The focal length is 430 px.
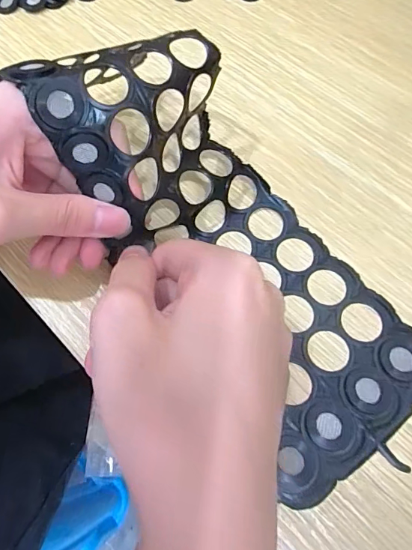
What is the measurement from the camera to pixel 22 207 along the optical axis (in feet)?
0.55

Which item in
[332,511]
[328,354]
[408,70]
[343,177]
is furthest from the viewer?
[408,70]

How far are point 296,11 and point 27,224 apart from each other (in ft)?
0.82

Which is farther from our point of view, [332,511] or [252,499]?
[332,511]

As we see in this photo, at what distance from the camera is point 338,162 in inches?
10.04

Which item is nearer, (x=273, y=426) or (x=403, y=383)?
(x=273, y=426)

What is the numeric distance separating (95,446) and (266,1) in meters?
0.31

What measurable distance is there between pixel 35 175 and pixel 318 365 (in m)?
0.16

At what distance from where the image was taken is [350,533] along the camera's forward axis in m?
0.19

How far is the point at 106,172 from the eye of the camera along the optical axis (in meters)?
0.18

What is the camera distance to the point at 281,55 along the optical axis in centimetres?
28.3

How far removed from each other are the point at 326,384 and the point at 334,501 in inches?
1.82

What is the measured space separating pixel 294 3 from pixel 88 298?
0.26 m

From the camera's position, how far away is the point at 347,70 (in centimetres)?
28.1

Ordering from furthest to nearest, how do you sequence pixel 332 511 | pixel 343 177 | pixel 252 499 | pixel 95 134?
1. pixel 343 177
2. pixel 332 511
3. pixel 95 134
4. pixel 252 499

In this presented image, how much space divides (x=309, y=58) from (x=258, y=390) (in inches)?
9.20

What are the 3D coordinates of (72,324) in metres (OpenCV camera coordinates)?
(-0.068, 0.024, 0.212)

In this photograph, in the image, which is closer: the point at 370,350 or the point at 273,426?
the point at 273,426

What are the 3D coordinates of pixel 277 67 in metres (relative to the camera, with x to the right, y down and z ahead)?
(0.046, -0.137, 0.279)

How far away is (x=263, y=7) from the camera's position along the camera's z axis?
0.30 m

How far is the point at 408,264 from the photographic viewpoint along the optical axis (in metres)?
0.23

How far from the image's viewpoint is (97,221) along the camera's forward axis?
19.1 centimetres

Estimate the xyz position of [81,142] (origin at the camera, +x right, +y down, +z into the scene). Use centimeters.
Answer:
(-5.3, -5.6, 17.3)
